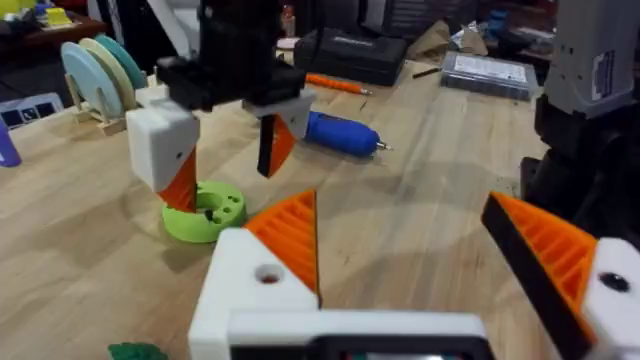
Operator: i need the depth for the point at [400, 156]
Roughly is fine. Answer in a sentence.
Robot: The z-distance from the camera to the point at [400, 156] is 55 cm.
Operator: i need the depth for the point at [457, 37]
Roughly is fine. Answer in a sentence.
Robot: The z-distance from the camera to the point at [457, 37] is 141 cm.
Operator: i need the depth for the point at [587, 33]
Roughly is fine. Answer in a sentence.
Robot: The z-distance from the camera to the point at [587, 33] is 32 cm.
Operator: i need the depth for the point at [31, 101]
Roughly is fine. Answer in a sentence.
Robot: The z-distance from the camera to the point at [31, 101] is 130 cm.
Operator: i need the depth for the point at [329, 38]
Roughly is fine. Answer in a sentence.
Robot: The z-distance from the camera to the point at [329, 38] is 85 cm.
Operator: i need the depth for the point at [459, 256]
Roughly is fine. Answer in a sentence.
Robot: The z-distance from the camera to the point at [459, 256] is 39 cm.
